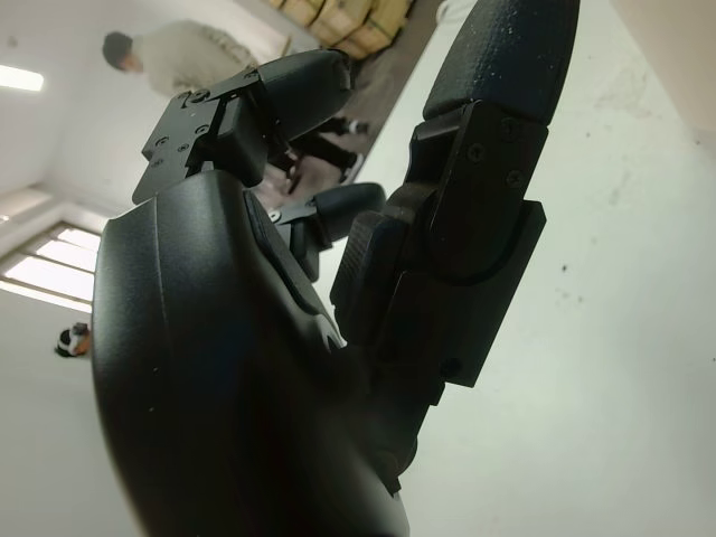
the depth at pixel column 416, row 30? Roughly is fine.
2.4 metres.
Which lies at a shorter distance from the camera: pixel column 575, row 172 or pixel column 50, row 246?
Pixel column 575, row 172.
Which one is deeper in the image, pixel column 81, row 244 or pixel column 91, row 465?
Pixel column 81, row 244.
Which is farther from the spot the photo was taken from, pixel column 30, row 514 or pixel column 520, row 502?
Pixel column 30, row 514.
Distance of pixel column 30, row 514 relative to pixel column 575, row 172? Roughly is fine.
2.3 metres.
